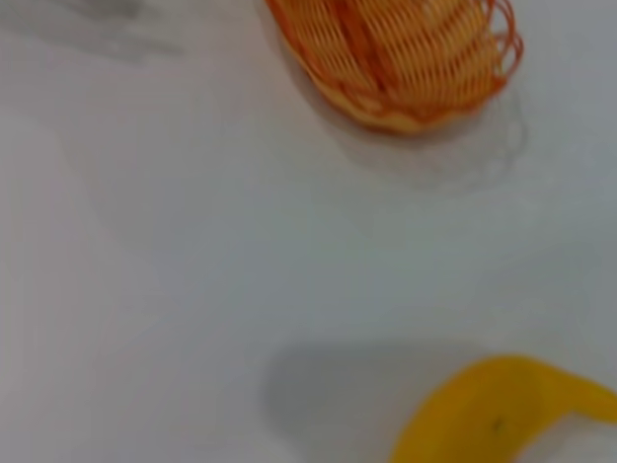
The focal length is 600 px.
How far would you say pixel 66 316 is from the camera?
0.800 ft

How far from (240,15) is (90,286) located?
0.599 feet

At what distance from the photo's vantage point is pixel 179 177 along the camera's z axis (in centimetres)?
28.4

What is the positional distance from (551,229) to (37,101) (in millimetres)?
264

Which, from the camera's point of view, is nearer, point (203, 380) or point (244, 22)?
point (203, 380)

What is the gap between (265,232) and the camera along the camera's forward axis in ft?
0.903

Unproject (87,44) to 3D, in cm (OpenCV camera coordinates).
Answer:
(-11.5, -9.7, 31.7)

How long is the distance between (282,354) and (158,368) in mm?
50

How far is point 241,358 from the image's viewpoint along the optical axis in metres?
0.246

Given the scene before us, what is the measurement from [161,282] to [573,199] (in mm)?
218

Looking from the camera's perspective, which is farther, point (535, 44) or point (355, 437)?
point (535, 44)

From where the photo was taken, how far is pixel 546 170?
0.328 meters

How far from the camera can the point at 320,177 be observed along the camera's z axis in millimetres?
296

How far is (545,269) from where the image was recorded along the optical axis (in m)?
0.294

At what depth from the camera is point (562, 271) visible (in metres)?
0.296

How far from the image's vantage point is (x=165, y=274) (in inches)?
10.13

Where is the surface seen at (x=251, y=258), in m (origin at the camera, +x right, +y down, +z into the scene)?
(-0.026, 0.012, 0.268)

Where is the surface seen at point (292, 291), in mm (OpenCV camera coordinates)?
(-7, 27, 263)

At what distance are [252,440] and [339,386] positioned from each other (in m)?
0.042

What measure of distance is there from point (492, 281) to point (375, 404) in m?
0.083

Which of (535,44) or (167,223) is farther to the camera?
(535,44)
